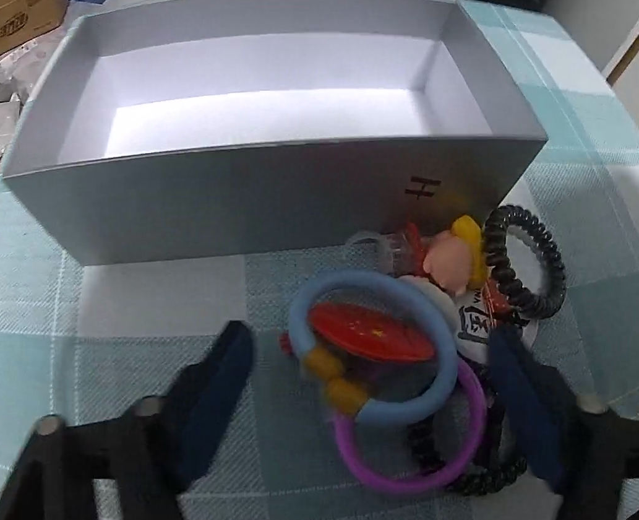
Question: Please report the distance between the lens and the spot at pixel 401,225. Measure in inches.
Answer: Roughly 5.7 inches.

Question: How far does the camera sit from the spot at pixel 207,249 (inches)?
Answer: Roughly 5.6 inches.

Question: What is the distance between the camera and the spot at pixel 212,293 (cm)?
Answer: Roughly 14.3 centimeters.

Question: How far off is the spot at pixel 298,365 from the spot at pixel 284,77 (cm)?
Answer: Roughly 14.0 centimeters.

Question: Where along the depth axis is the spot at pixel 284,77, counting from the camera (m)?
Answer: Roughly 0.181 meters.

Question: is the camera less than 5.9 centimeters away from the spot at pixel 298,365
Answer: No.

